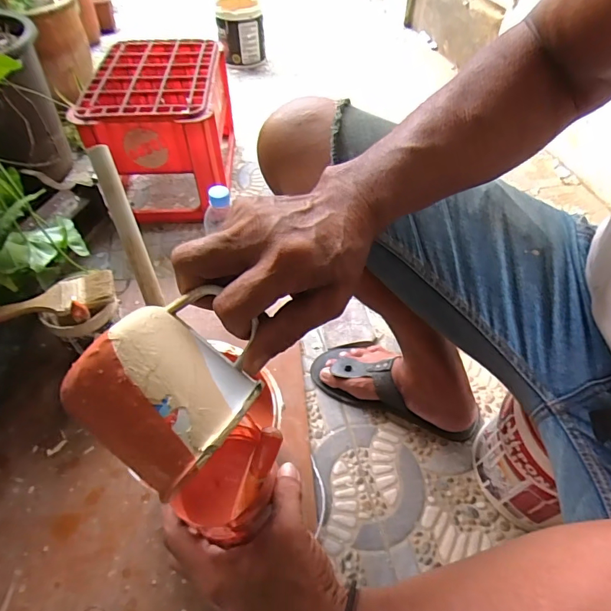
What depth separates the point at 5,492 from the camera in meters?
0.599

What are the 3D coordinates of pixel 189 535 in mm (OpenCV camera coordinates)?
(-84, 166, 301)

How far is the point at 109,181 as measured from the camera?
460 mm

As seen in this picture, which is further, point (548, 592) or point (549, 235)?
point (549, 235)

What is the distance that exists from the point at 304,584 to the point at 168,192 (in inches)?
39.06

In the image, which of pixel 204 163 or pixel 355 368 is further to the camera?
pixel 204 163

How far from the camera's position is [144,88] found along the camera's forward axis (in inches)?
34.70

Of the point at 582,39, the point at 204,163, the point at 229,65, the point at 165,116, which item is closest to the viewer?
the point at 582,39

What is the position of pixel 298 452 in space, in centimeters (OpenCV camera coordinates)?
(-1.1, 22.2, 62.8)

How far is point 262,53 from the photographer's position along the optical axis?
1548 millimetres

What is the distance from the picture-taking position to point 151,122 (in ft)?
2.651

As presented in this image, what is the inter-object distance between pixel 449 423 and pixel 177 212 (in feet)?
2.438

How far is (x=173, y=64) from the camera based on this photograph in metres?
0.945

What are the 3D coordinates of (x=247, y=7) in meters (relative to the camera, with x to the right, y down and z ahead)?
(-0.200, -1.036, 1.451)

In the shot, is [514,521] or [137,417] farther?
[514,521]

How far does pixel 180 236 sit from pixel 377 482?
668 mm

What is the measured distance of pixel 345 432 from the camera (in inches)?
26.35

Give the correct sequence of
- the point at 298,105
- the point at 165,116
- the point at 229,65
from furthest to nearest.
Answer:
the point at 229,65
the point at 165,116
the point at 298,105

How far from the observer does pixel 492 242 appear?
0.416 m

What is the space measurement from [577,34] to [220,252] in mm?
277

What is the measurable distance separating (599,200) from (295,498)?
1.098 meters

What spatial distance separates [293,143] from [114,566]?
57.6 cm

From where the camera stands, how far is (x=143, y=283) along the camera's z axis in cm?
48.1
